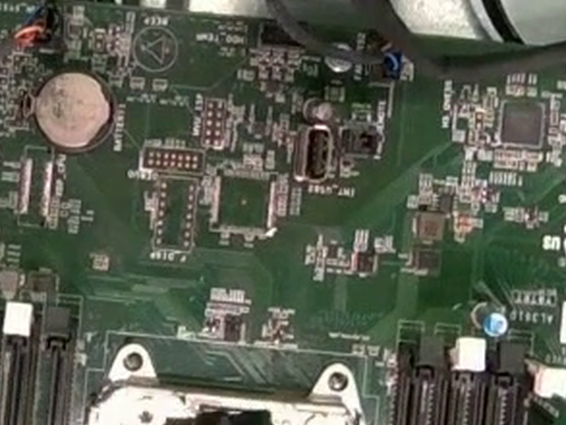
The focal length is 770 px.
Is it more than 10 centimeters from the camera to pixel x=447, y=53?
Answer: Yes.
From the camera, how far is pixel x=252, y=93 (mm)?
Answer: 210 millimeters.
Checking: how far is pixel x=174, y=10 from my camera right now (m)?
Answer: 0.21 meters.
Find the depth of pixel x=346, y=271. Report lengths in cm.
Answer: 22 centimeters.
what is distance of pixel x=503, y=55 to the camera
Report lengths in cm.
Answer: 21 centimeters.
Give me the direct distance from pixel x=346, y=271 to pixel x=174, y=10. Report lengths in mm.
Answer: 86 millimeters.
